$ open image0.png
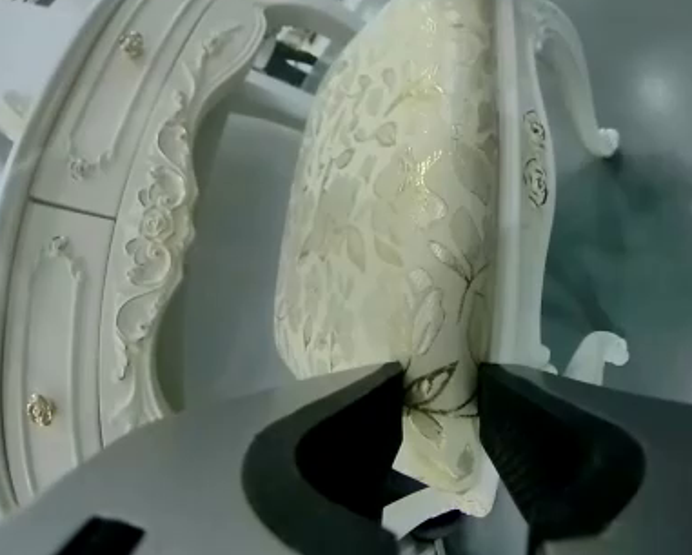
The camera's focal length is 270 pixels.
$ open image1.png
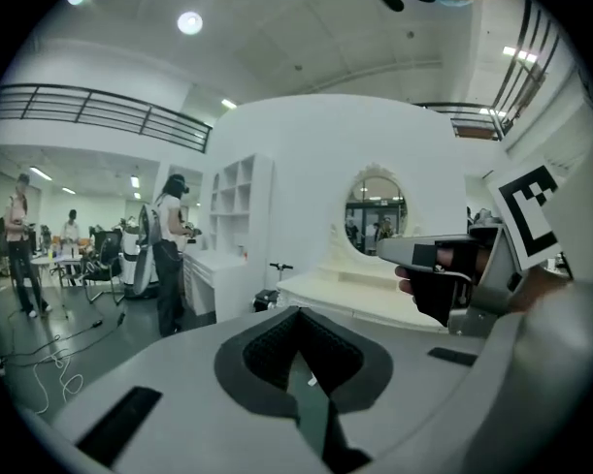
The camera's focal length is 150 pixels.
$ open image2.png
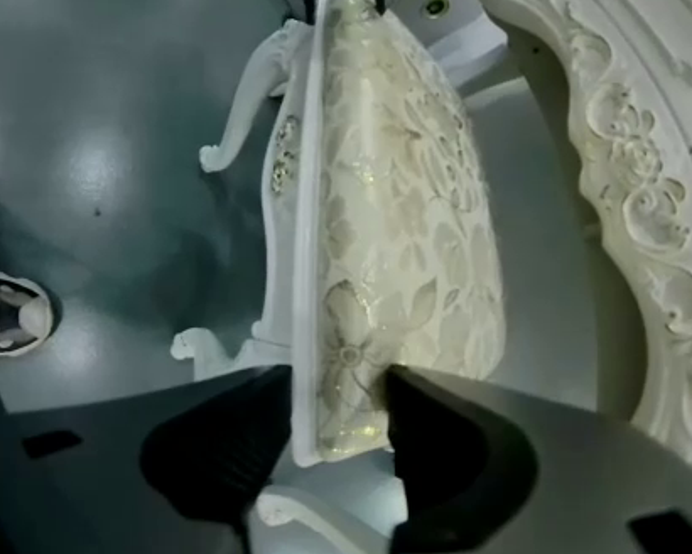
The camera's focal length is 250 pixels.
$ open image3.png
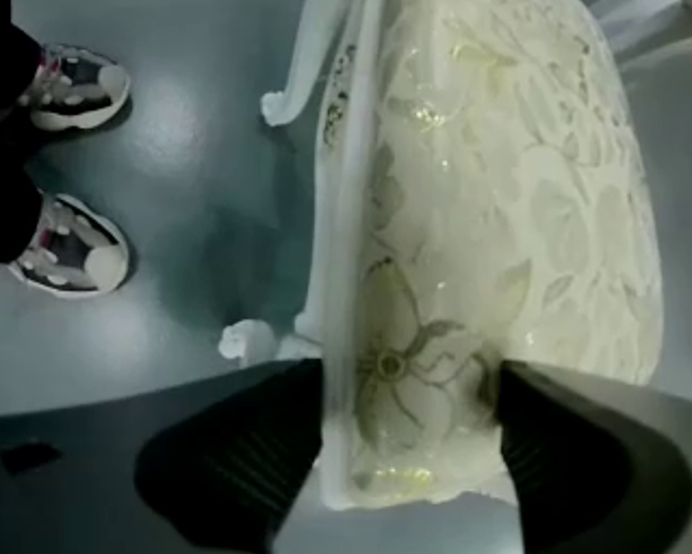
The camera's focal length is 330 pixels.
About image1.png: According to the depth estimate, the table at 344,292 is 0.858 m from the camera.
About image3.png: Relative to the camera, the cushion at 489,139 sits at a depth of 0.090 m.
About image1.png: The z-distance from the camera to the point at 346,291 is 0.868 m.
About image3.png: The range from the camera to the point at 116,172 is 0.437 m.
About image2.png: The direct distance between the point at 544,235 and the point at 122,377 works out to 0.877 m.
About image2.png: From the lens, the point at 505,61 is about 0.406 m away.
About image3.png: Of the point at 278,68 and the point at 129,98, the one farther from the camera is the point at 278,68.
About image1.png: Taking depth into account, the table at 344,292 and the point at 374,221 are 0.578 m apart.
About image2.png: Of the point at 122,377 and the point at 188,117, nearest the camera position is the point at 122,377.
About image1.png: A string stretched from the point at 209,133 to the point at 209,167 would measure 1.160 m.
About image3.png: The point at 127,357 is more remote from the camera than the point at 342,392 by 0.354 m.
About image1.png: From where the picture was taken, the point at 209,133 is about 2.785 m away.
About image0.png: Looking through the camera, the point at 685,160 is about 0.185 m away.
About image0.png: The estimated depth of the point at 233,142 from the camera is 0.731 m.
